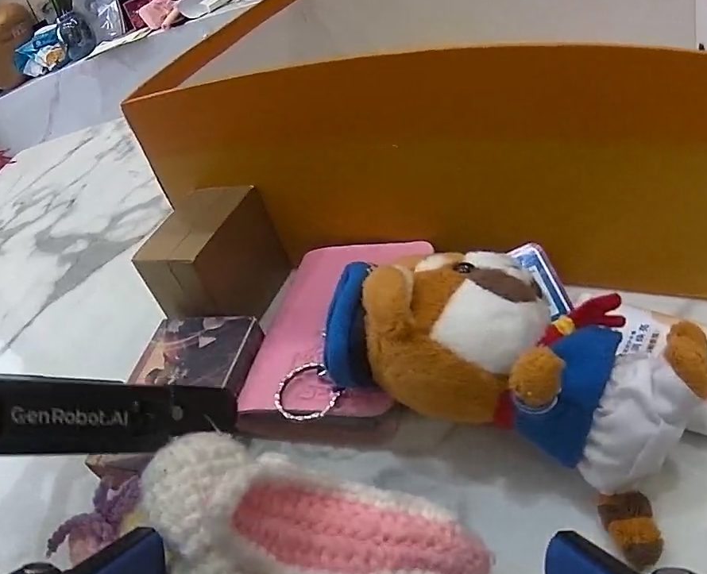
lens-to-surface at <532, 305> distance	17.8cm
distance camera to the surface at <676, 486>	17.9cm
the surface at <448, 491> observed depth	20.4cm
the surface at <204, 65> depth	34.2cm
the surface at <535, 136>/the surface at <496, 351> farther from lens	the surface at <535, 136>
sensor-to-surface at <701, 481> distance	17.6cm
